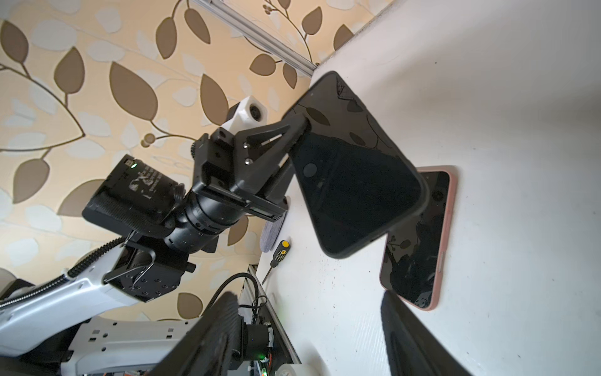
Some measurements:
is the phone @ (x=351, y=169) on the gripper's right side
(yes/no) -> yes
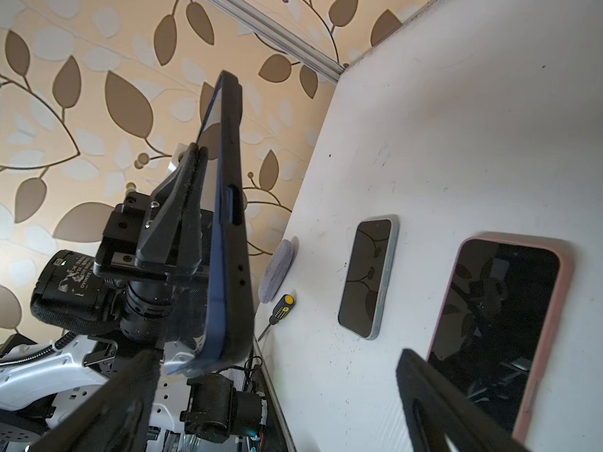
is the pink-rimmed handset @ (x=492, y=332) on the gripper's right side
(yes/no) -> yes
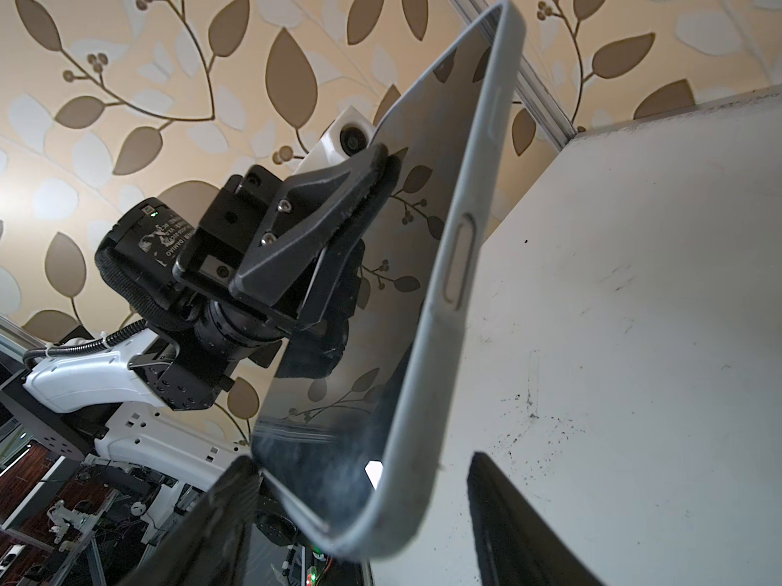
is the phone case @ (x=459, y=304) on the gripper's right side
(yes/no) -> yes
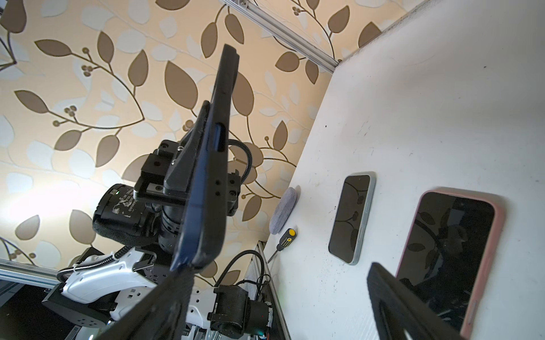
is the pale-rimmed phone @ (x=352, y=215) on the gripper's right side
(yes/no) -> yes
